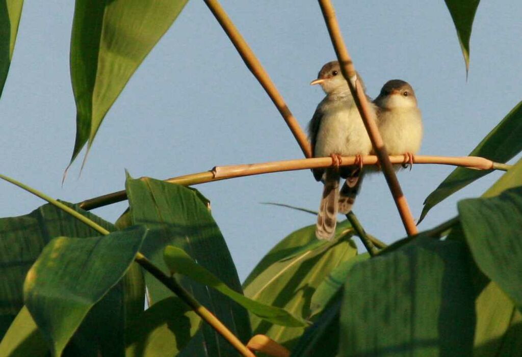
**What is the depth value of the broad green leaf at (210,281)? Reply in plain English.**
In camera coordinates, the broad green leaf at (210,281) has a depth of 761 mm.

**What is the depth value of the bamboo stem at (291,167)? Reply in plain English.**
In camera coordinates, the bamboo stem at (291,167) has a depth of 880 mm.

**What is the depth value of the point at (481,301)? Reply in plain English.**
In camera coordinates, the point at (481,301) has a depth of 737 mm.

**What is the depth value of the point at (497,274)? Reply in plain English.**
In camera coordinates, the point at (497,274) has a depth of 689 mm.

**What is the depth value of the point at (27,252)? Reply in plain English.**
In camera coordinates, the point at (27,252) has a depth of 874 mm.

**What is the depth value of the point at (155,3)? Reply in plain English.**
In camera coordinates, the point at (155,3) has a depth of 819 mm.

